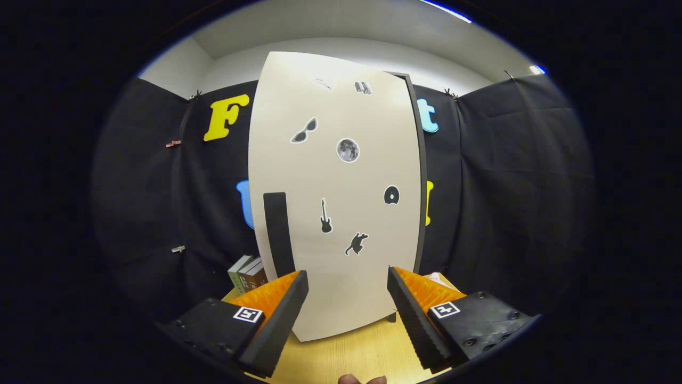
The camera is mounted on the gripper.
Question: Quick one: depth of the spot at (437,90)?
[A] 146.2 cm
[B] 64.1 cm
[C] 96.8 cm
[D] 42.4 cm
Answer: [C]

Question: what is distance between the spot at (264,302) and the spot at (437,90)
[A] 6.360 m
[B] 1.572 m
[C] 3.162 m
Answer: [B]

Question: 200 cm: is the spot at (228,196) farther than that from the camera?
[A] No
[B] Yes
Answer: [A]

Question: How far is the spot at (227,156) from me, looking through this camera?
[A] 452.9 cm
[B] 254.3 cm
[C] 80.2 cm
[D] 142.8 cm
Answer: [C]

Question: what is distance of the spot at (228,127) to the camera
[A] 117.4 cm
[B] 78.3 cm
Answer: [B]

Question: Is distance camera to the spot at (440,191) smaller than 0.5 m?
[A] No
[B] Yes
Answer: [A]

